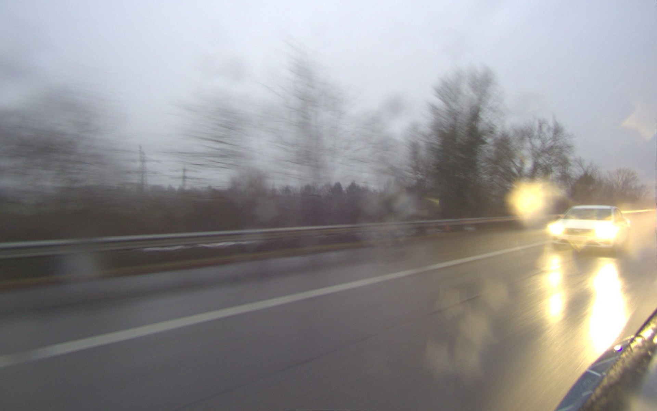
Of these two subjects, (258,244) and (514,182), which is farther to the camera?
(514,182)

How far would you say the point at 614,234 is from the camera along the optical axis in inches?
422

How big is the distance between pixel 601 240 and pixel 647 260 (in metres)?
1.74

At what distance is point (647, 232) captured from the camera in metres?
18.0

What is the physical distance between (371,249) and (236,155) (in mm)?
6725

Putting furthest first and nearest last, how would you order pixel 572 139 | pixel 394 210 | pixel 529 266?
1. pixel 572 139
2. pixel 394 210
3. pixel 529 266

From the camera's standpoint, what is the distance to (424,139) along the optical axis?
24992 millimetres

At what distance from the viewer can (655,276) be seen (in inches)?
276

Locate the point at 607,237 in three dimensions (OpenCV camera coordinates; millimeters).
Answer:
(8953, 1083, 10730)

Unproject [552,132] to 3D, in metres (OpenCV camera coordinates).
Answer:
(26.74, -7.83, 39.76)

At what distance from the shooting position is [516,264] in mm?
8446

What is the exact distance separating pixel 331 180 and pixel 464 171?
460 inches

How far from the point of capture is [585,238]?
11.0m

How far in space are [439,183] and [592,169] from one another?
4479 cm

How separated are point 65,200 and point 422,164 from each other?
24.8 m

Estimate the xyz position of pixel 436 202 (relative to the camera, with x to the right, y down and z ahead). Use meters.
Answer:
(8.11, 0.05, 24.43)

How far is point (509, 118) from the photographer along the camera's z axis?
26.3 meters

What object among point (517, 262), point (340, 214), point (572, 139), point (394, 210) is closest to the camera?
point (517, 262)

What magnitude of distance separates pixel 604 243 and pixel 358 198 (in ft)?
34.2

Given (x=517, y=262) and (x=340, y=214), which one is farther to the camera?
(x=340, y=214)

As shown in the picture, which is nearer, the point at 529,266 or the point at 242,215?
the point at 529,266

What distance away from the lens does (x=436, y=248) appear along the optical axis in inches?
457

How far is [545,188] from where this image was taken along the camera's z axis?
144 ft
